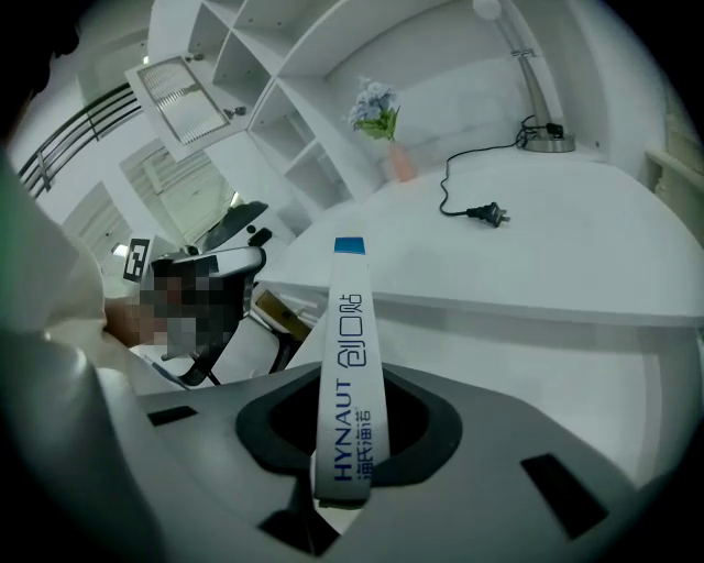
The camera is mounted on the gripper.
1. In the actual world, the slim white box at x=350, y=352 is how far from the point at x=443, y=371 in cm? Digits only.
19.6
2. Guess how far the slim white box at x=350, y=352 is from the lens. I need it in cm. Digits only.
8.3
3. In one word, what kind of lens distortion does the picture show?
Fisheye
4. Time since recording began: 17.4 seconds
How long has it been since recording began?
It has been 17.4 seconds since recording began.
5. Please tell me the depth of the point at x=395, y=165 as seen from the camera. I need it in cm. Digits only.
45.7
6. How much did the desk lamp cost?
The photo can't show what the lamp cost, so I can't tell.
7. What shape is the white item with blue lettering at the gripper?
long, narrow rectangle
